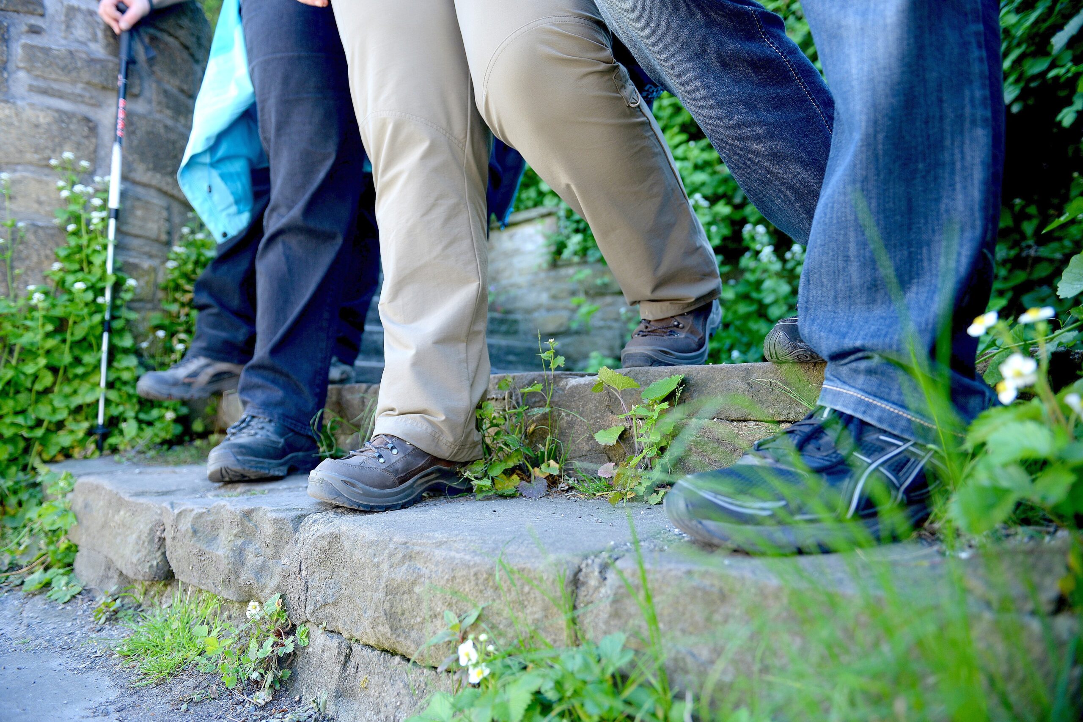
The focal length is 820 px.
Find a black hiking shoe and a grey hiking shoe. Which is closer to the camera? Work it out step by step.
Black hiking shoe: pixel (810, 490), depth ≈ 71.1 cm
Grey hiking shoe: pixel (383, 476), depth ≈ 105.1 cm
Compare the depths: 71.1 < 105.1
Answer: black hiking shoe
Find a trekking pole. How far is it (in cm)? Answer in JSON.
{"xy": [113, 221], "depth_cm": 173.6}
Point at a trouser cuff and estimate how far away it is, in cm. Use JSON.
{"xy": [427, 438], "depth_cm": 108.0}
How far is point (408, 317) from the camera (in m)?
1.105
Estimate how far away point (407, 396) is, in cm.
107.7
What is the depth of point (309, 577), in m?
1.007
